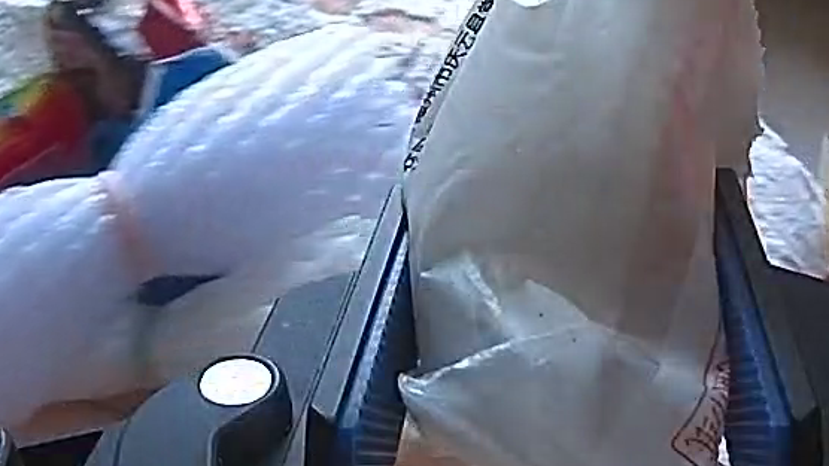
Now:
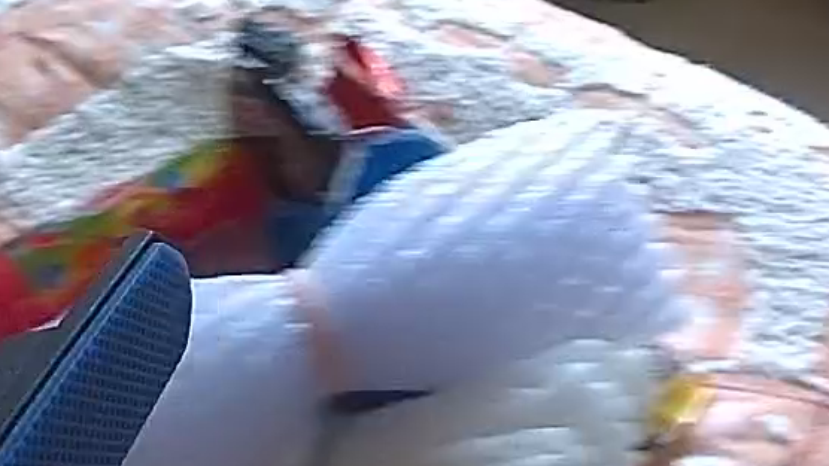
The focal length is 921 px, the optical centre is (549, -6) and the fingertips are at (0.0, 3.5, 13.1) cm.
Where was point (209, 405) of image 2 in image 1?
[35, 296]
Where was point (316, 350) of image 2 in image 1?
[123, 239]
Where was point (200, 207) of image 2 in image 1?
[29, 133]
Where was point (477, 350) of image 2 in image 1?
[259, 232]
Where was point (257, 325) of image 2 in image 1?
[73, 220]
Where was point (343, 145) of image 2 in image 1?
[146, 65]
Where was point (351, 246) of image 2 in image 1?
[147, 147]
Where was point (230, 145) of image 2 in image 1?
[54, 78]
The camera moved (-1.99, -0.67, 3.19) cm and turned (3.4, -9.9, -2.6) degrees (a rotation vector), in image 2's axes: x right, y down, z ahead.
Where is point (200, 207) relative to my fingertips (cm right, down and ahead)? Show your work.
Same point in image 1: (29, 133)
Lens distortion: noticeable, but triangulation still works here
With the camera's turn undone = (29, 133) rotated by (-3.4, 9.9, 2.6) degrees = (212, 158)
Parallax in y = 158 - 207 = -49 px
Pixels from centre = 158 - (-6) = 164 px
Depth = (focal length × move down - pixels from centre × move ahead) / parallax = (921 × (-0.67) - 164 × 3.19) / (-49) = (-617.07 - 523.16) / (-49) = -1140.23 / (-49) = 23.3 cm
Right of the camera ≈ -9.5 cm
Down from the camera ≈ 5.8 cm
Offset = (right, down, depth) - fingertips = (-9.5, 5.8, 23.3) - (0.0, 3.5, 13.1) = (-9.5, 2.3, 10.2) cm
Between the fingers? no
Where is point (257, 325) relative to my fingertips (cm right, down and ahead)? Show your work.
Same point in image 1: (73, 220)
Lens distortion: noticeable, but triangulation still works here
With the camera's turn undone = (73, 220) rotated by (-3.4, 9.9, 2.6) degrees = (244, 243)
Parallax in y = 243 - 325 = -82 px
Pixels from centre = 243 - (-6) = 249 px
Depth = (focal length × move down - pixels from centre × move ahead) / parallax = (921 × (-0.67) - 249 × 3.19) / (-82) = (-617.07 - 794.31) / (-82) = -1411.38 / (-82) = 17.2 cm
Right of the camera ≈ -5.9 cm
Down from the camera ≈ 6.7 cm
Offset = (right, down, depth) - fingertips = (-5.9, 6.7, 17.2) - (0.0, 3.5, 13.1) = (-5.9, 3.2, 4.1) cm
Between the fingers? no
